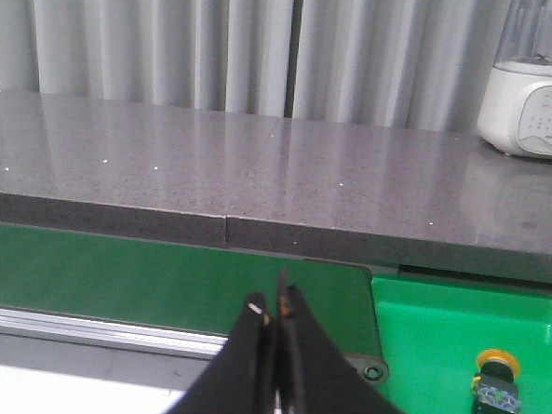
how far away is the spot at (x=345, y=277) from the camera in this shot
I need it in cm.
About 51.1 cm.
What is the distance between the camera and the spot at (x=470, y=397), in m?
About 0.466 m.
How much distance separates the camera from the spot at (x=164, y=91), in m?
About 1.188 m.
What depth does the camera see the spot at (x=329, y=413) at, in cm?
About 6.6 cm.
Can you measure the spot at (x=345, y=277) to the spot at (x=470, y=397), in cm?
About 16.6 cm.
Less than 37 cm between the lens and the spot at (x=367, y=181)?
No.
